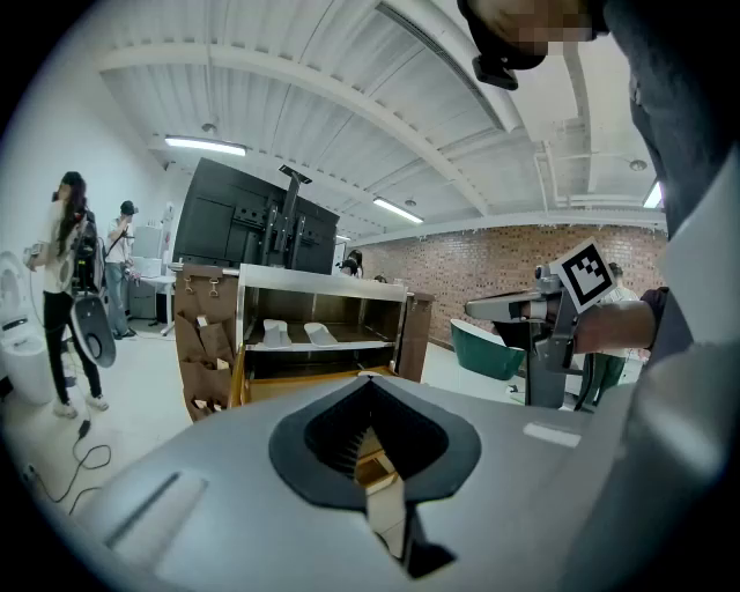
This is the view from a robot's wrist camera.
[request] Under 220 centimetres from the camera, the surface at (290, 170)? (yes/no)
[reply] Yes.
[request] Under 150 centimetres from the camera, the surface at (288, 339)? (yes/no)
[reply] Yes.
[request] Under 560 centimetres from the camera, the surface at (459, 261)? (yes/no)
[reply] Yes.
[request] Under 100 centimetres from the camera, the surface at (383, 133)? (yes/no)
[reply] No.
